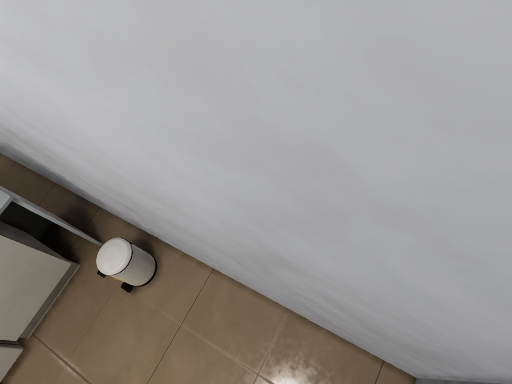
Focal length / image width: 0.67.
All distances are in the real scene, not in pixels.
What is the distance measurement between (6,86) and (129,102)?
47.6cm

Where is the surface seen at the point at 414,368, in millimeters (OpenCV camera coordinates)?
(694, 773, 1532)

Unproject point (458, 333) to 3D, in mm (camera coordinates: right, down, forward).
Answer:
(368, 257, 636)

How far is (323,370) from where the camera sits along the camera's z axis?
6.618 feet

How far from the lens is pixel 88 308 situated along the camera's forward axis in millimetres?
2541

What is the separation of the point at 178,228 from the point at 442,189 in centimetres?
124.7

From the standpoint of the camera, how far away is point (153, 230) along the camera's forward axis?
7.267 feet

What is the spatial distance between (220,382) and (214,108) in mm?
2159

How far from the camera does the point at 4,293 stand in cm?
219.0

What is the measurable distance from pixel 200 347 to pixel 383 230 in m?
2.122

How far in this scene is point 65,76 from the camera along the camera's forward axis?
496mm

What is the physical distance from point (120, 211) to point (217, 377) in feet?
3.901

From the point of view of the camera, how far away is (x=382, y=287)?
0.625 metres

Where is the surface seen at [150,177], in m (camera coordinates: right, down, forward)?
(-0.245, -0.034, 0.813)

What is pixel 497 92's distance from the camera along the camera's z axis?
17.9 centimetres

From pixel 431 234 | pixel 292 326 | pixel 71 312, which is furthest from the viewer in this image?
pixel 71 312

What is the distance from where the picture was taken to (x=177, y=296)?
7.955ft

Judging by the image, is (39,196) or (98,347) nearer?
(98,347)

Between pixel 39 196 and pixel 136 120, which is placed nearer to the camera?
pixel 136 120

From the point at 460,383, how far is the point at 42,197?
3319 mm

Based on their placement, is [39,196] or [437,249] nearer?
[437,249]

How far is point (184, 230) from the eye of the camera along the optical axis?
1381 millimetres

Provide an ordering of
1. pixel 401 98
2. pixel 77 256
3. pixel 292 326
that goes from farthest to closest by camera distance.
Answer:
pixel 77 256 → pixel 292 326 → pixel 401 98
